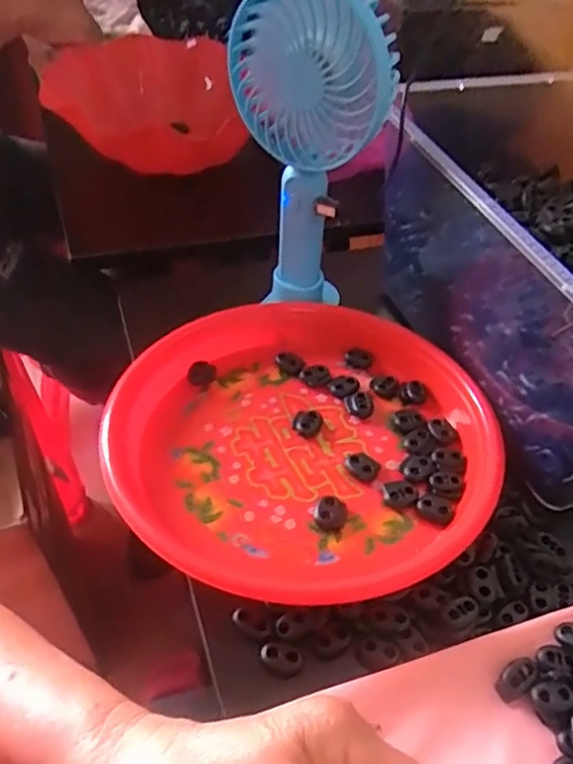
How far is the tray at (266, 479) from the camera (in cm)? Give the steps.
Endpoints: (99, 454), (504, 454)
True size ≈ 25.0 cm
Size in the image = 504 − 99 = 405 px
Focal length ≈ 610 px
Distance = focal length × true size ÷ size in the image = 610 × 25.0 ÷ 405 = 37.7 cm
